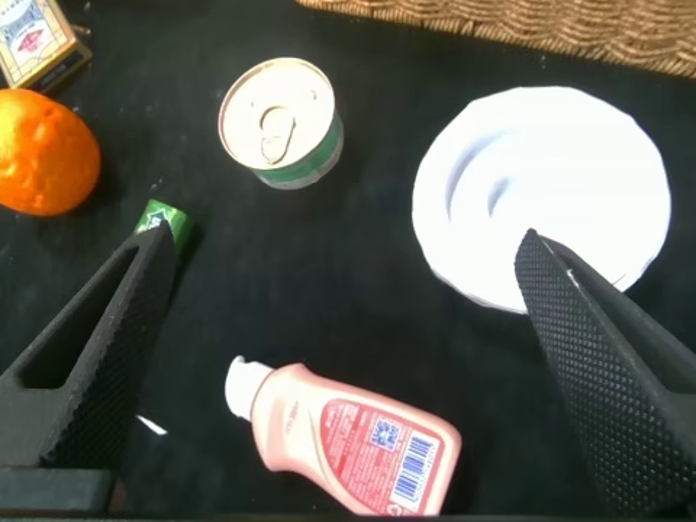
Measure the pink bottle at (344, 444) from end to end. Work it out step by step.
Real span ≈ 11.0 cm
Edges: (227, 399), (447, 484)
Span in the image = sqrt((447 - 227)^2 + (484 - 399)^2) = 236 px
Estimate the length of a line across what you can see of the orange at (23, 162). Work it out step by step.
Real span ≈ 6.8 cm
Edges: (3, 203), (53, 102)
Span in the image = sqrt((53 - 3)^2 + (203 - 102)^2) = 113 px
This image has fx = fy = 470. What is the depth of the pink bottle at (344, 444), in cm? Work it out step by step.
Depth = focal length * real span / span in the image = 470 * 11.0 / 236 = 21.9 cm
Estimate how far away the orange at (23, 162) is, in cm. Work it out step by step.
Depth = focal length * real span / span in the image = 470 * 6.8 / 113 = 28.3 cm
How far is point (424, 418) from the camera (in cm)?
20.8
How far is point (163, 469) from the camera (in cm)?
25.7
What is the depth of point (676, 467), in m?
0.070
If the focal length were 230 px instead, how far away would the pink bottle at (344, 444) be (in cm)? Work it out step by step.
Depth = focal length * real span / span in the image = 230 * 11.0 / 236 = 10.7 cm
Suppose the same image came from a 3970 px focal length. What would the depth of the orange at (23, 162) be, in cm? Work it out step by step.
Depth = focal length * real span / span in the image = 3970 * 6.8 / 113 = 238.9 cm
